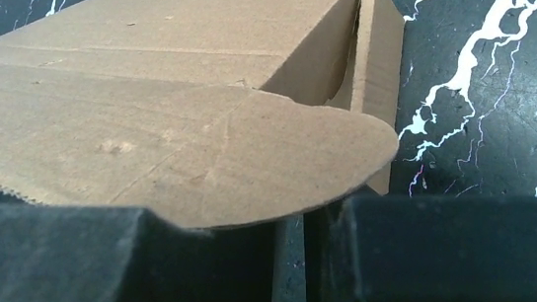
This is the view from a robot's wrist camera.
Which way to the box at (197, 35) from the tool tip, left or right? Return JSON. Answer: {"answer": "left"}
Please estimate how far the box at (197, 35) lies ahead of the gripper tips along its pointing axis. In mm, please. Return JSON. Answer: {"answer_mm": 21}
